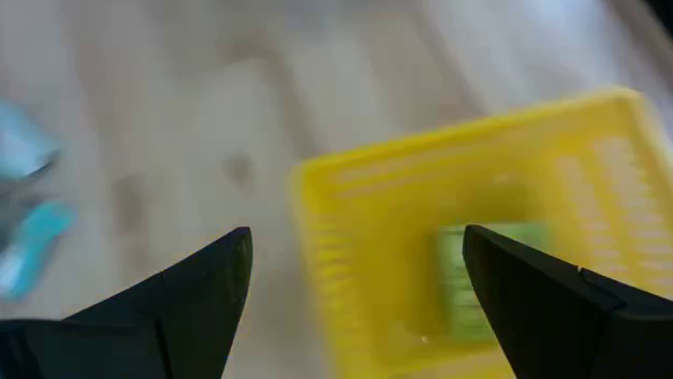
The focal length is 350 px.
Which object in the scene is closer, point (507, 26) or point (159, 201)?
point (159, 201)

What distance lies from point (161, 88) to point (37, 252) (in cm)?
11.4

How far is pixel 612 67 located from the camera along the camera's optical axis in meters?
0.21

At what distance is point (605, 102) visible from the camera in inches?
5.89

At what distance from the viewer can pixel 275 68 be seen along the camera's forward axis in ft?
0.71

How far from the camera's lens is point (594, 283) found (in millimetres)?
68

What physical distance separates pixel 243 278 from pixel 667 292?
186 millimetres

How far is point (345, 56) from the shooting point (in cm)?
21.9

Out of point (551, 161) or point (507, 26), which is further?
point (507, 26)

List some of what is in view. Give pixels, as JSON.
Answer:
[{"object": "green box", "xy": [465, 278]}]

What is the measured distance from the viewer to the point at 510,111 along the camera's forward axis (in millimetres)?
209

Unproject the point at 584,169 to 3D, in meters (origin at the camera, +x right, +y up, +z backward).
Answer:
(0.130, 0.011, -0.182)

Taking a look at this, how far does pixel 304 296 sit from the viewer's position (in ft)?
0.61

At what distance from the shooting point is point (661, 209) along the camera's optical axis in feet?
0.50

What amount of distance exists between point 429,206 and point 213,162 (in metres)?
0.13

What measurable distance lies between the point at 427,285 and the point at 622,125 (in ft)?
0.39

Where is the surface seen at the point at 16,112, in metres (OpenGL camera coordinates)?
(-0.196, 0.047, -0.210)

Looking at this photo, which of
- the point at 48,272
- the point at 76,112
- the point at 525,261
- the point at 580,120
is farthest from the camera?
the point at 76,112
